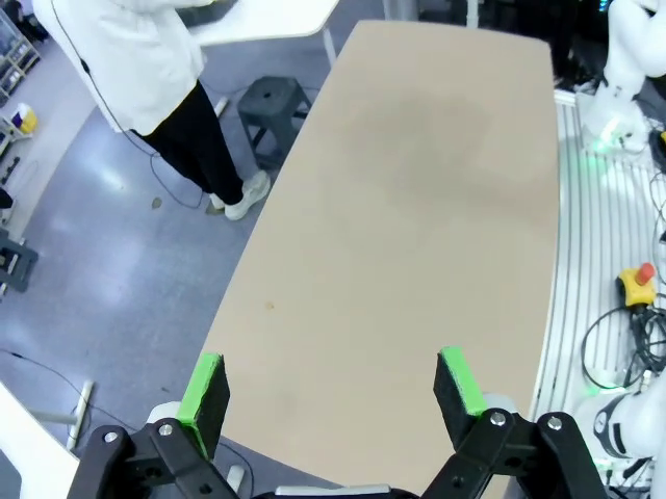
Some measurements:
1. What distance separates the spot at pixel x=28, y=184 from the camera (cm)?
Maybe 260.4 centimeters.
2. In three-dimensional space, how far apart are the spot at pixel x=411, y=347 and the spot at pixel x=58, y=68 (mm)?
5161 millimeters
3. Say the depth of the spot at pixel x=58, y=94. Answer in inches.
That's 123.8 inches.
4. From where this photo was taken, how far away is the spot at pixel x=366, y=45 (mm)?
The camera is 982 millimeters from the spot at pixel x=366, y=45.
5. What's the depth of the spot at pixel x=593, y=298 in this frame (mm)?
I'd say 696 millimeters.
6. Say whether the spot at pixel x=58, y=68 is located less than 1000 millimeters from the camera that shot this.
no
